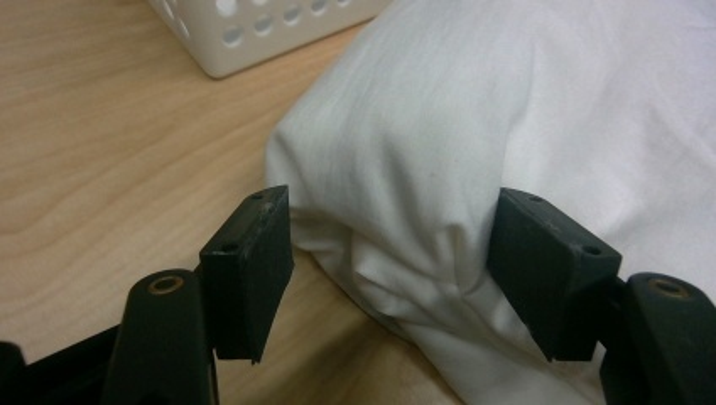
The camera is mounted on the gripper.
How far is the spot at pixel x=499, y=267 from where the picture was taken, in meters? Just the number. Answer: 0.087
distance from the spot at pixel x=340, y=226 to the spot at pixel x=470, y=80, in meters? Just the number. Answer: 0.051
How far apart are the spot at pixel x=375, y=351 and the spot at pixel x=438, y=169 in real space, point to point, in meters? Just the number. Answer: 0.072
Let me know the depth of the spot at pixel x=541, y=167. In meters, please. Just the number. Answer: 0.098
